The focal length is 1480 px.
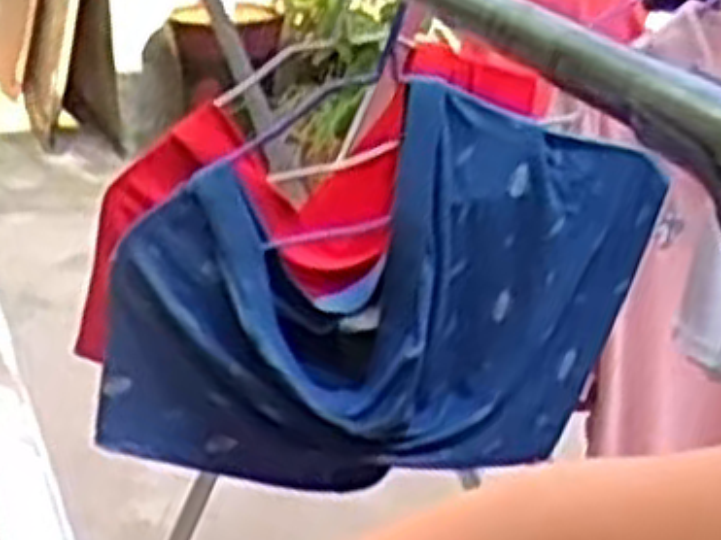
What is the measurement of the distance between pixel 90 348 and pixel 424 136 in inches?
12.37

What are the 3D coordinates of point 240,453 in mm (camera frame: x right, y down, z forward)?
(-86, 131, 1059)

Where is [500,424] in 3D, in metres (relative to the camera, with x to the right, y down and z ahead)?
(0.104, 0.114, 1.109)

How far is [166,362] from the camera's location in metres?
1.020

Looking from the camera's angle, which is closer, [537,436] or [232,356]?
[232,356]

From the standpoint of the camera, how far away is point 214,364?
1020mm

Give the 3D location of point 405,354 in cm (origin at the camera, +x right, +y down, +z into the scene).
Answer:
(3.1, 5.8, 102.3)

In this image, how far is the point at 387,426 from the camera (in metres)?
1.039

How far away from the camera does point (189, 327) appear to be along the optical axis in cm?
100.8

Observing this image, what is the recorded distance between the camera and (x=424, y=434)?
1066mm

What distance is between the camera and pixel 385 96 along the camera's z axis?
106.4cm

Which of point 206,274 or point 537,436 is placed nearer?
point 206,274

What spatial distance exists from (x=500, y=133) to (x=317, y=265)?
0.546 feet

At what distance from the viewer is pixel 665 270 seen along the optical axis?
145.3cm

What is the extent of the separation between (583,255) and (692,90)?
50.3 centimetres

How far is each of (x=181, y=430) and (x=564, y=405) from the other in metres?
0.290

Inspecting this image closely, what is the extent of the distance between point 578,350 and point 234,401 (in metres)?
0.256

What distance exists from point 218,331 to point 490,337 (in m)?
0.201

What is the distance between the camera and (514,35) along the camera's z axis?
753mm

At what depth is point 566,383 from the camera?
110.9 cm

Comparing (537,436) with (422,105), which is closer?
(422,105)
